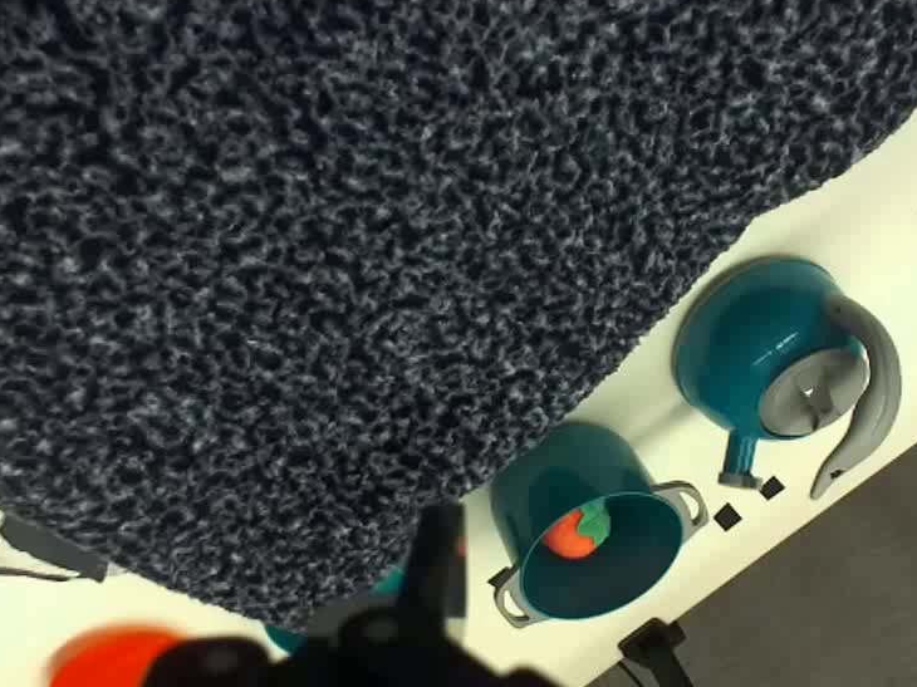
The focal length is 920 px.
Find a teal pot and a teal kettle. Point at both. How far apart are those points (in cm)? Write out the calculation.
Teal pot: at (582, 470), depth ~ 58.5 cm
Teal kettle: at (783, 348), depth ~ 55.3 cm
Gap in the image plane ~ 14.1 cm
Depth gap = 58.5 - 55.3 = 3.2 cm
Straight-line distance = sqrt(gap in the image plane**2 + depth gap**2) = sqrt(14.1**2 + 3.2**2) = 14.5 cm
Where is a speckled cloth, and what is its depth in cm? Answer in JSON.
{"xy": [207, 238], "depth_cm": 39.4}
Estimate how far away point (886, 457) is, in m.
0.775
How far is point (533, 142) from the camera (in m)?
0.418
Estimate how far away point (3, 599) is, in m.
0.551
